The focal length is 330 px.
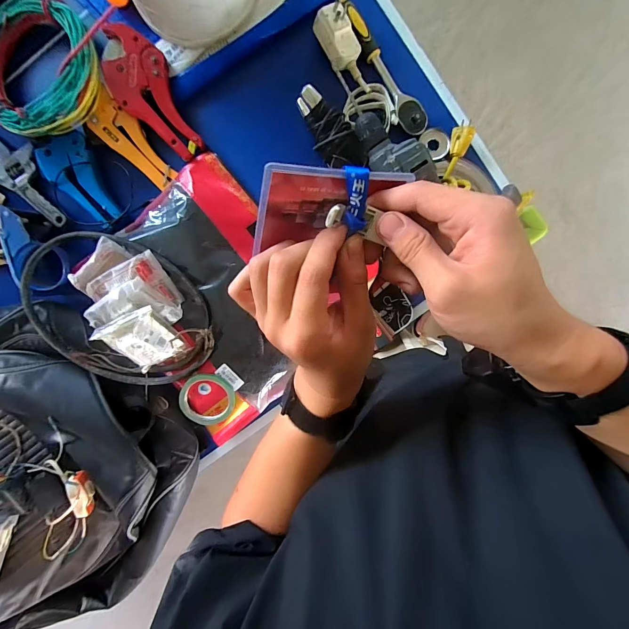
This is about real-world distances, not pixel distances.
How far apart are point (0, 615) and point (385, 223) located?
1.049 meters

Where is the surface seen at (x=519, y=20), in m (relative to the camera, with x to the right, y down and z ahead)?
(0.744, -1.065, 1.192)

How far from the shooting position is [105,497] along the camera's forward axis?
0.606 metres

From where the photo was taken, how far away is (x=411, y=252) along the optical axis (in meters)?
0.196

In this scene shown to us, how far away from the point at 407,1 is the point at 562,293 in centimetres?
125.4

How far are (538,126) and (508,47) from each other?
1.034 ft

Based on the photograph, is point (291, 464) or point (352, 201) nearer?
point (352, 201)

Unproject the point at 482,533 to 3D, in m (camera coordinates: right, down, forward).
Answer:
(0.106, 0.138, 0.207)

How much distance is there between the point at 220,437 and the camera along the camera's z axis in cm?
62.1

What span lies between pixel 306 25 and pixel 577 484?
2.299ft

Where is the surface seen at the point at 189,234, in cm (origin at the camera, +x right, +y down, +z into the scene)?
(-20.9, -13.3, 54.9)

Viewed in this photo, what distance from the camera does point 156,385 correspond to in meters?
0.592

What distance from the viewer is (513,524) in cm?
20.5

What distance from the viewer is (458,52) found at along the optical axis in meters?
1.244

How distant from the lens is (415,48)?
548 millimetres

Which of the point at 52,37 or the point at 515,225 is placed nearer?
the point at 515,225

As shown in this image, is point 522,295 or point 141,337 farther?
point 141,337

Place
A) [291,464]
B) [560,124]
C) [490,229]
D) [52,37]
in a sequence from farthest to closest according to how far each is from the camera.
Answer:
[560,124]
[52,37]
[291,464]
[490,229]

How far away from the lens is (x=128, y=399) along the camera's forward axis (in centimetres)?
57.6

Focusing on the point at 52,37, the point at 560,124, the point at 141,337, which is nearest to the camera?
the point at 141,337

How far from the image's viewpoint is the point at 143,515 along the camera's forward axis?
0.596 metres

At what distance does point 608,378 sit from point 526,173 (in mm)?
1388

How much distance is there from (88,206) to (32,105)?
0.157 m
